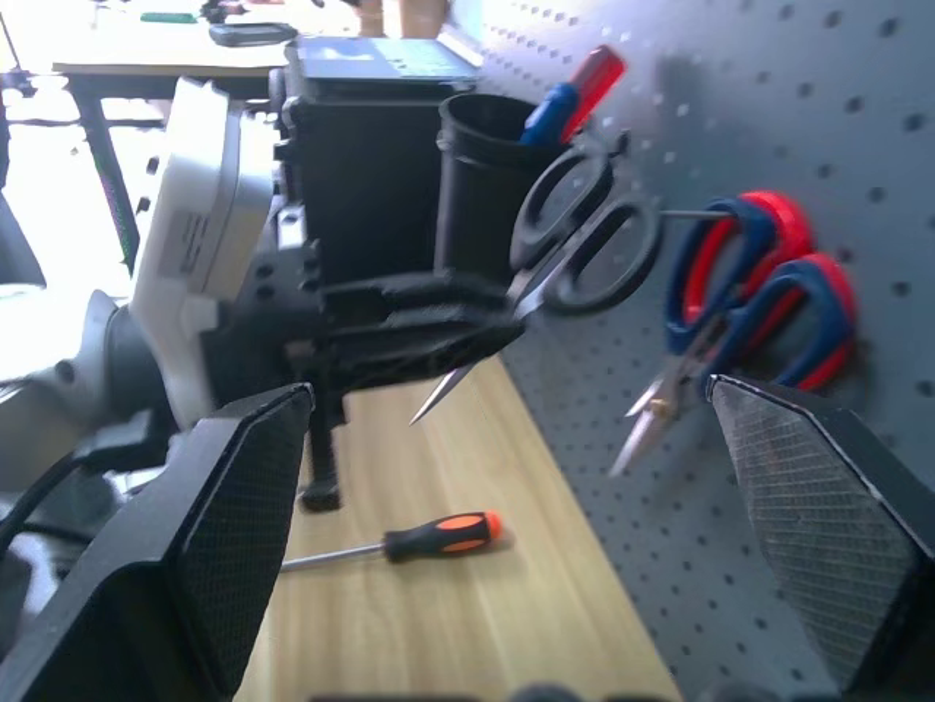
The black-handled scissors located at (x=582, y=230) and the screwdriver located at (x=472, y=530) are 11.0in apart.
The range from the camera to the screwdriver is 16.3in.
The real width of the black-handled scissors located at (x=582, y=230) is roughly 2.3in.
